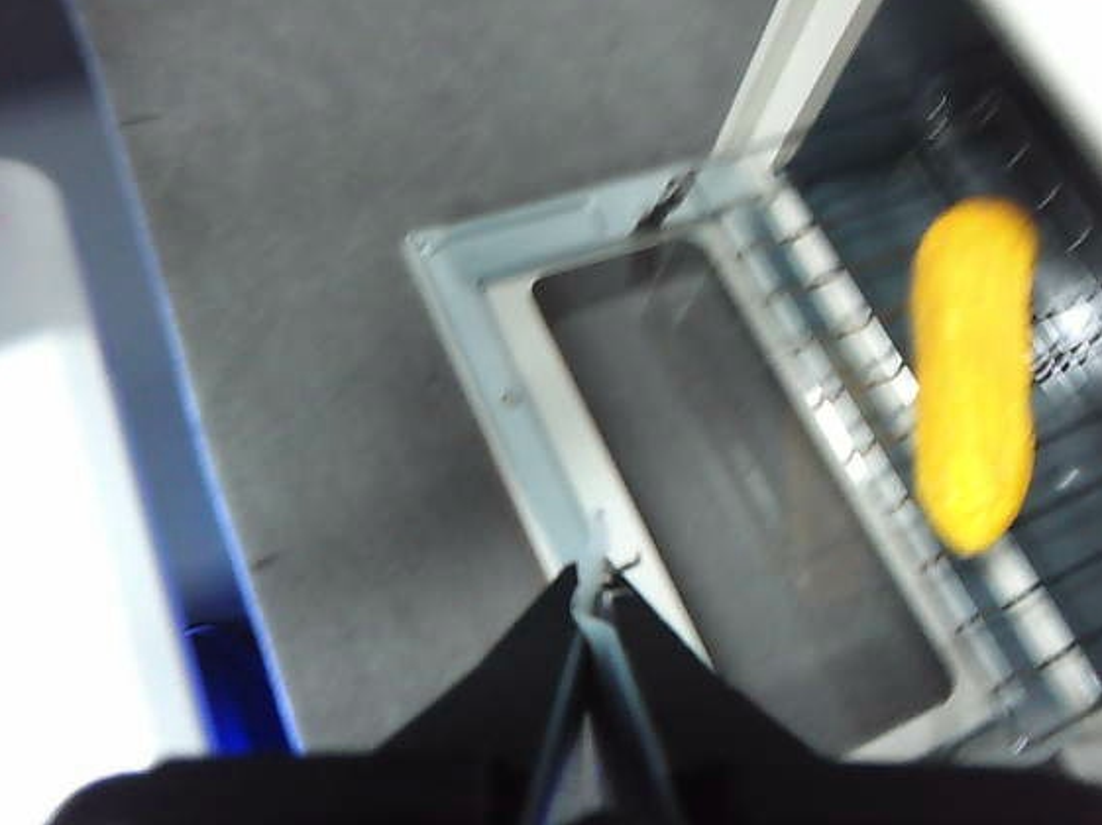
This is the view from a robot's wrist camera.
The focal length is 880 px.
Along the viewing direction, how far away is the corn (metres)? A rough figure will do. Tell me briefly. Answer: Roughly 0.30 meters.
Work out how long the corn is. I need it in metres. A rough figure will do. Tell me briefly. Answer: 0.13 meters or so.
